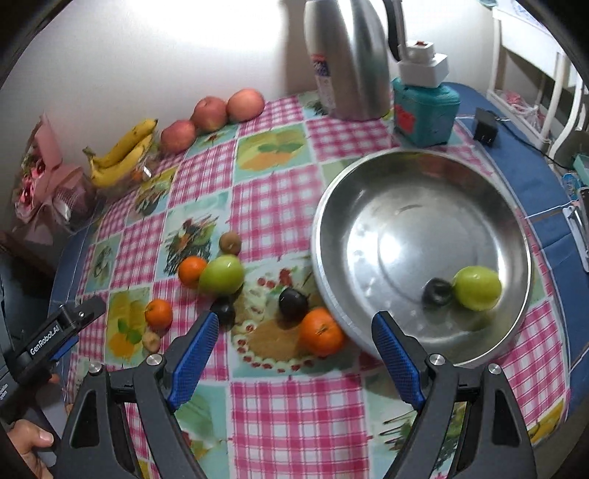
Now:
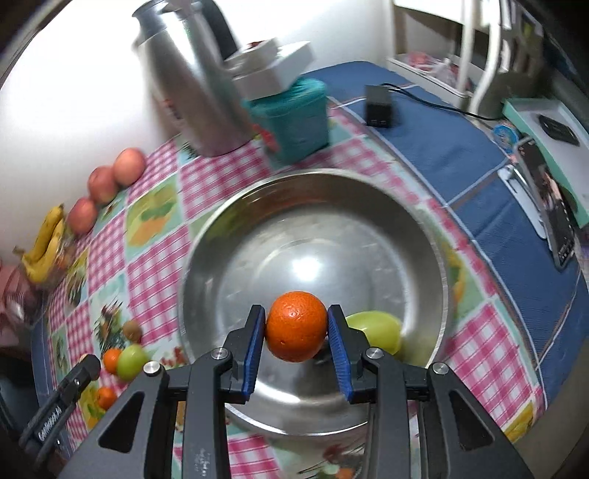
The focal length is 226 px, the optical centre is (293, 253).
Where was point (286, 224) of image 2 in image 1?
[415, 190]
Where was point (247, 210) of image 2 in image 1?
[386, 167]
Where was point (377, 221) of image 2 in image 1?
[484, 208]
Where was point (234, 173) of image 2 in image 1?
[367, 138]
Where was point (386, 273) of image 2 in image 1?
[488, 249]
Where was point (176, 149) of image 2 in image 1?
[299, 104]
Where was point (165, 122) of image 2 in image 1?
[288, 80]
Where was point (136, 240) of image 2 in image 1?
[250, 166]
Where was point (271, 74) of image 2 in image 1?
[431, 71]
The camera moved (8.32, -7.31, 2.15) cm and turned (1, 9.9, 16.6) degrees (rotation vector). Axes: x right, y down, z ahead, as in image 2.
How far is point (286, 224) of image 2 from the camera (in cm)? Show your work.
Match in image 1: (415, 190)
Lens distortion: too large to triangulate
Depth by eye ≈ 22.7 cm
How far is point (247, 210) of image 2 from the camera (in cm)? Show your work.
Match in image 1: (386, 167)
Lens distortion: too large to triangulate
Depth by eye ≈ 22.0 cm
